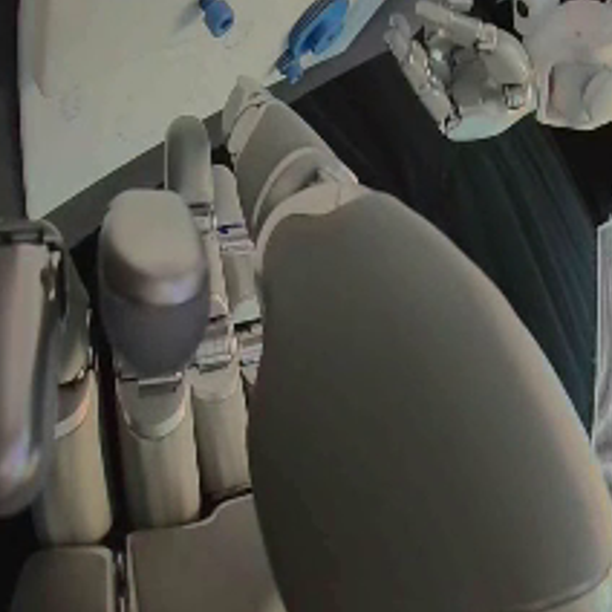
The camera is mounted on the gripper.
Query: need distance the surface at column 151, row 4 to the surface at column 12, row 206
Result: 11.6 centimeters
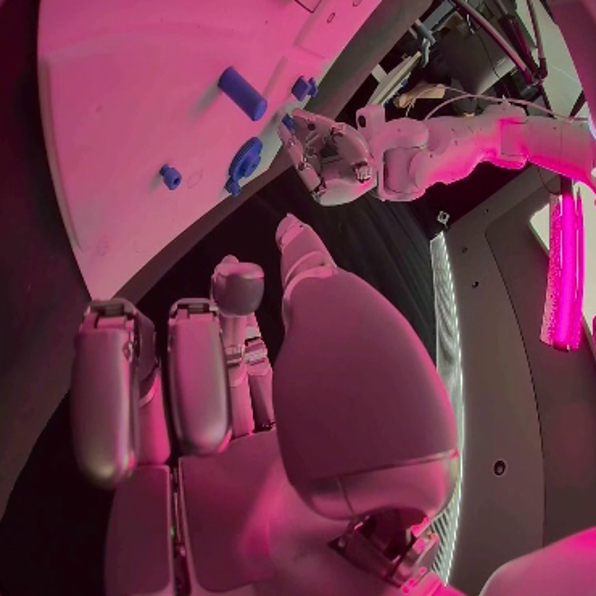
Query: need distance the surface at column 411, row 292 to the surface at column 347, row 224
Result: 86.3 centimeters
